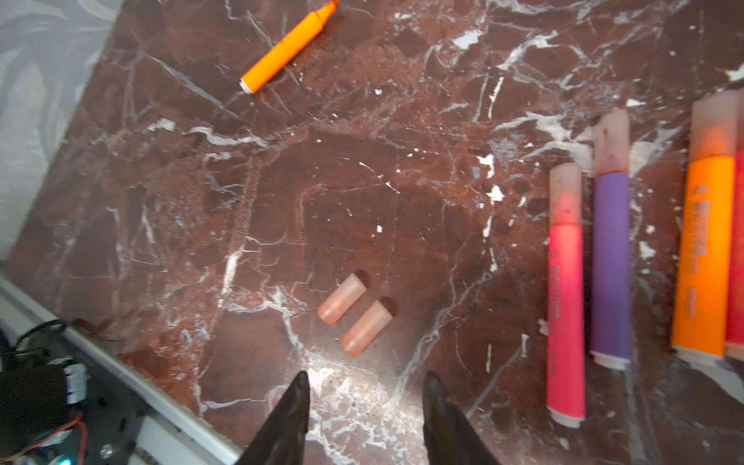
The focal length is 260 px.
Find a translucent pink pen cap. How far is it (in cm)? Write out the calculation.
Position in the image: (567, 173)
Endpoints: (565, 163), (565, 224)
Apparent size = 224 - 163 = 61 px
Actual size ≈ 3.5 cm
Depth = focal length × actual size / apparent size = 260 × 3.5 / 61 = 14.9 cm
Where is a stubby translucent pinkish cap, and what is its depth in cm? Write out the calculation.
Position in the image: (352, 288)
Endpoints: (322, 320), (360, 280)
Apparent size = √((360 - 322)² + (320 - 280)²) = 55 px
Actual size ≈ 3.7 cm
Depth = focal length × actual size / apparent size = 260 × 3.7 / 55 = 17.5 cm
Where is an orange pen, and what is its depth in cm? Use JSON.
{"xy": [264, 70], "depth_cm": 26.2}
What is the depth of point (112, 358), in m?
0.260
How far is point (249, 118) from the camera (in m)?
0.271
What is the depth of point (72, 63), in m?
0.427
